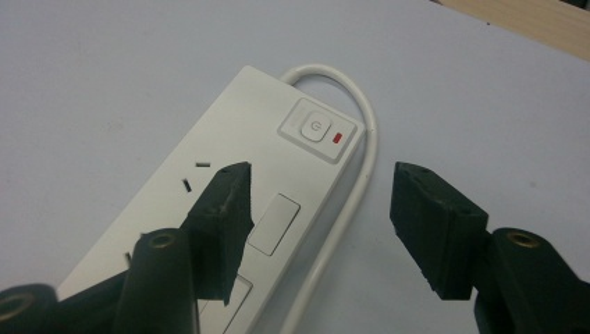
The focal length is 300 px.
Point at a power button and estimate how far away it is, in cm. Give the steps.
Location: (316, 125)
Edges: (306, 121), (326, 132)
Size in the image = √((326 − 306)² + (132 − 121)²) = 23 px
True size ≈ 1.3 cm
Depth = focal length × true size / size in the image = 300 × 1.3 / 23 = 17.0 cm
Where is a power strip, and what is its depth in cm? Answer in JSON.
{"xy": [267, 127], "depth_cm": 17.0}
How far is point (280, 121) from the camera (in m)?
0.172
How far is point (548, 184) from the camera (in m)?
0.189
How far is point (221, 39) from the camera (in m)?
0.226
